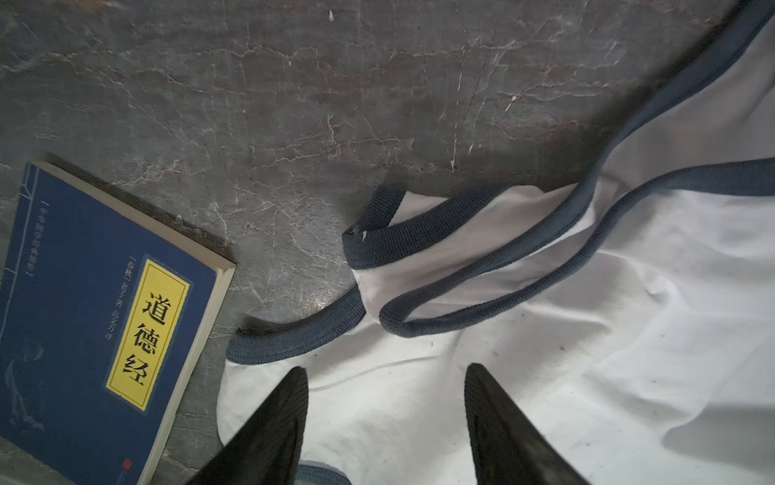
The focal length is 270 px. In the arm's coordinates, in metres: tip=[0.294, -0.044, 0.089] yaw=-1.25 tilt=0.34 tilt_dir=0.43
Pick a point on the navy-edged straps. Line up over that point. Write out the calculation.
Navy-edged straps: pixel (462, 276)
Spot straight below the gripper: (387, 324)
Error right in the image ≈ 0.040 m
Error up in the image ≈ 0.022 m
Image right, in the arm's axes = (cos(yaw), sin(yaw)) = (cos(-1.25), sin(-1.25)) = (0.315, -0.949)
Image up, in the arm's axes = (-sin(yaw), cos(yaw)) = (0.949, 0.315)
Move = error right × image right + error up × image up = 0.040 × (0.315, -0.949) + 0.022 × (0.949, 0.315) = (0.033, -0.031) m
New position = tip + move = (0.294, -0.044) + (0.033, -0.031) = (0.327, -0.075) m
Length of the move = √(0.033² + (-0.031)²) = 0.045 m
Lined up before moving (within 0.02 m)? 0.045 ≥ 0.02, so no
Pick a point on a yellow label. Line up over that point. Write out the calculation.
Yellow label: pixel (144, 338)
Spot straight below the gripper: (387, 324)
Error right in the image ≈ -0.152 m
Error up in the image ≈ -0.021 m
Image right, in the arm's axes = (cos(yaw), sin(yaw)) = (cos(-1.25), sin(-1.25)) = (0.315, -0.949)
Image up, in the arm's axes = (-sin(yaw), cos(yaw)) = (0.949, 0.315)
Move = error right × image right + error up × image up = -0.152 × (0.315, -0.949) + (-0.021) × (0.949, 0.315) = (-0.068, 0.138) m
New position = tip + move = (0.294, -0.044) + (-0.068, 0.138) = (0.226, 0.094) m
Length of the move = √((-0.068)² + 0.138²) = 0.154 m
Lined up before moving (within 0.02 m)? 0.154 ≥ 0.02, so no
